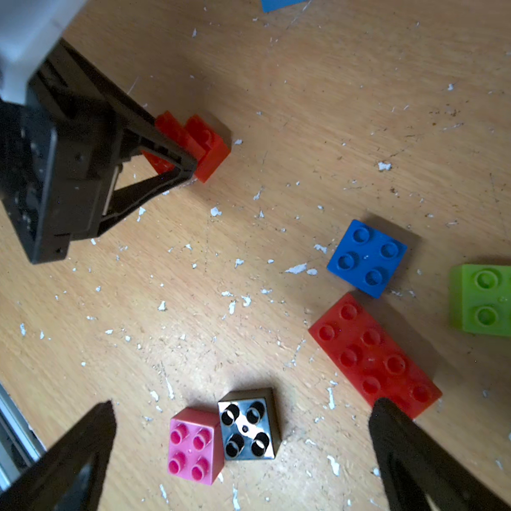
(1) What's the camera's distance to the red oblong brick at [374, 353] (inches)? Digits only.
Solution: 6.0
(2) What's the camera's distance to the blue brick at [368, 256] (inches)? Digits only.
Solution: 6.2
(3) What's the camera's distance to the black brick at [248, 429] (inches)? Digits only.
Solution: 6.7
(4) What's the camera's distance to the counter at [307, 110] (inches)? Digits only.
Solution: 8.0
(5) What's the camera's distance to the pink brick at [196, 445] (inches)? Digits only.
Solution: 6.9
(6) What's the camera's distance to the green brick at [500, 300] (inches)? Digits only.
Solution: 5.4
